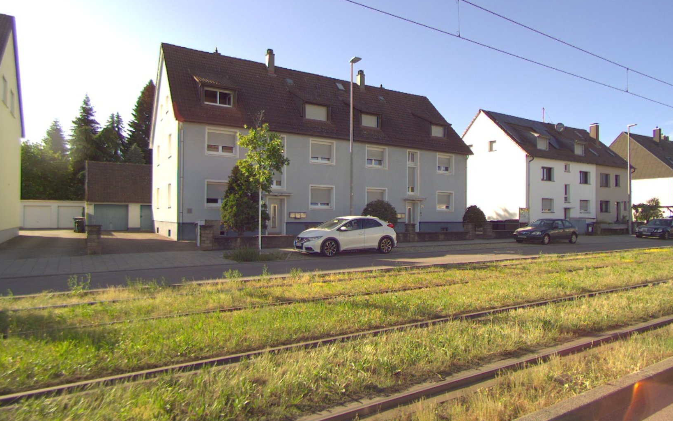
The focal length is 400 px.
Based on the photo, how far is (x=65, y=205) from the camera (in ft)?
131

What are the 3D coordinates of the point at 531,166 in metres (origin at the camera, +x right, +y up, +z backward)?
(17.73, 3.86, -37.58)

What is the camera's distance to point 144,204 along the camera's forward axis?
105 feet

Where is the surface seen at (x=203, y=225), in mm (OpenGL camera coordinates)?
(-5343, -564, -16041)

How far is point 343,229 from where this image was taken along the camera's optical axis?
15.2m

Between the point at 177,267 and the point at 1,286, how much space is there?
3892 mm

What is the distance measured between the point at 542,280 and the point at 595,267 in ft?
10.8

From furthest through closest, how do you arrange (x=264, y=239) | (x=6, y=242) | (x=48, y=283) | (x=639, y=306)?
1. (x=6, y=242)
2. (x=264, y=239)
3. (x=48, y=283)
4. (x=639, y=306)

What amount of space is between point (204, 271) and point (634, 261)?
1176 centimetres

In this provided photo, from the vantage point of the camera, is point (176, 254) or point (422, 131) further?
point (422, 131)

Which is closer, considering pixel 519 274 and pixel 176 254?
pixel 519 274

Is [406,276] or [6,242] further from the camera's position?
[6,242]

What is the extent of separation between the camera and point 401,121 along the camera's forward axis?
31420 millimetres

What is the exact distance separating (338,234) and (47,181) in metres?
40.2

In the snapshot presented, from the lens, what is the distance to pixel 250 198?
67.0ft

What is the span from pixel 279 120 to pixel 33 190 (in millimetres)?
31823

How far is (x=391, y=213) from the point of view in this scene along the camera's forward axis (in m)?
24.1

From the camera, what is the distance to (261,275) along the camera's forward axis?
8720mm

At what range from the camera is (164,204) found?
24.0 m

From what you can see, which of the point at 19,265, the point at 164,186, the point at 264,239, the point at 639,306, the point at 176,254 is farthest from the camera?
the point at 164,186

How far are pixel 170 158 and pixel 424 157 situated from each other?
58.7 feet

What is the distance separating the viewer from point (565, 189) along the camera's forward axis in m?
40.7

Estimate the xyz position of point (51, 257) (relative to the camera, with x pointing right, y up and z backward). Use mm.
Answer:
(-9157, -1440, -12688)
